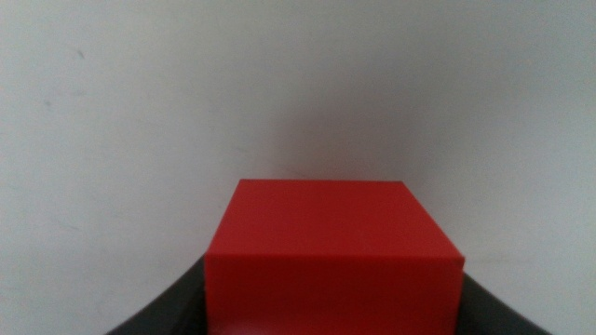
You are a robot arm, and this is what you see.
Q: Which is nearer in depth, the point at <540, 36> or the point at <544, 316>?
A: the point at <540, 36>
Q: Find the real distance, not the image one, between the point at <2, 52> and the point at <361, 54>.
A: about 11.9 cm
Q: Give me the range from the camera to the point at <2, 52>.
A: about 13.9 cm
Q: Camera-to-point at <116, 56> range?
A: about 13.9 cm
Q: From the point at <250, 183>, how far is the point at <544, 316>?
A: about 12.6 cm
